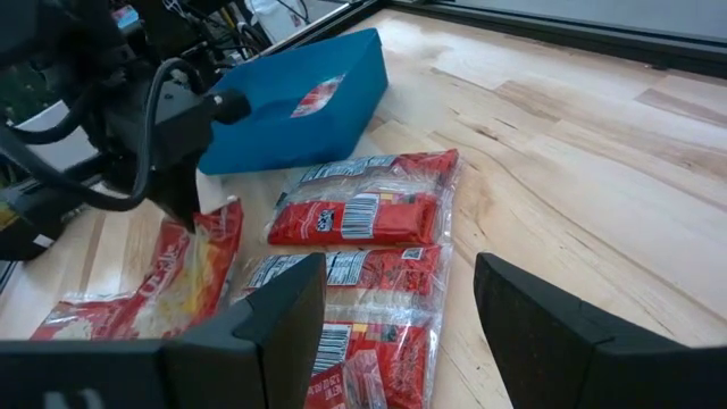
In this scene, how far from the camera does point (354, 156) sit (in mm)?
389

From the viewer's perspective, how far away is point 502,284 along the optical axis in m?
0.09

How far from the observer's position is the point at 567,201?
25.0 centimetres

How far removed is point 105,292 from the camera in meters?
0.38

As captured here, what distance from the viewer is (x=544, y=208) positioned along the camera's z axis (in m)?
0.25

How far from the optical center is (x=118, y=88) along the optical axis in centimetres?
24.9

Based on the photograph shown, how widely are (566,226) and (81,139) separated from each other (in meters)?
0.61

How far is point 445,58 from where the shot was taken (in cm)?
48.1

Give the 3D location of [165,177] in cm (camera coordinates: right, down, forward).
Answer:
(-15.7, -2.3, 28.5)

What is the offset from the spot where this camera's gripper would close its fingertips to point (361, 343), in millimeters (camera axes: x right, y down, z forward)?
(-13, 58, 97)

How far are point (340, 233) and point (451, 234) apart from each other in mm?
84

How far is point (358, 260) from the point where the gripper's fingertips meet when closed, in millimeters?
147

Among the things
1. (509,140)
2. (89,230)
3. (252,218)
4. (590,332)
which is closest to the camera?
(590,332)

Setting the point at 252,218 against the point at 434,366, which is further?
the point at 252,218

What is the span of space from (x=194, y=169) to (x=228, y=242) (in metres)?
0.07

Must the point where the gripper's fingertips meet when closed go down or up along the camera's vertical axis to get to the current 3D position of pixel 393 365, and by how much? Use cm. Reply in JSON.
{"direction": "down", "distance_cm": 6.5}

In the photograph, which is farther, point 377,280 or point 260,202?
point 260,202

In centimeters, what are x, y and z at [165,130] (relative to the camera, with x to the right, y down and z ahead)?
(-12.7, -4.9, 23.1)

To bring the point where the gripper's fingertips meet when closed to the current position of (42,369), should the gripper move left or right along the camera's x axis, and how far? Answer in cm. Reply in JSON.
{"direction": "left", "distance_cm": 4.0}

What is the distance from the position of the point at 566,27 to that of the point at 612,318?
0.42 metres

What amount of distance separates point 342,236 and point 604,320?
0.736ft

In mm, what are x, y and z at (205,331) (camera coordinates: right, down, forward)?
(-27, 21, 61)

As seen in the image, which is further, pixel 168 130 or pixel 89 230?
pixel 89 230

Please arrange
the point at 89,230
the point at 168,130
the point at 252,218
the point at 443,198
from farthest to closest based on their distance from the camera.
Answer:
the point at 89,230
the point at 252,218
the point at 443,198
the point at 168,130

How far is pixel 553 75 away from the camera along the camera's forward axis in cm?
36.2

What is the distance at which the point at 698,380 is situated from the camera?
0.04 meters

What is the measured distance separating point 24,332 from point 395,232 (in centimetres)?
42.1
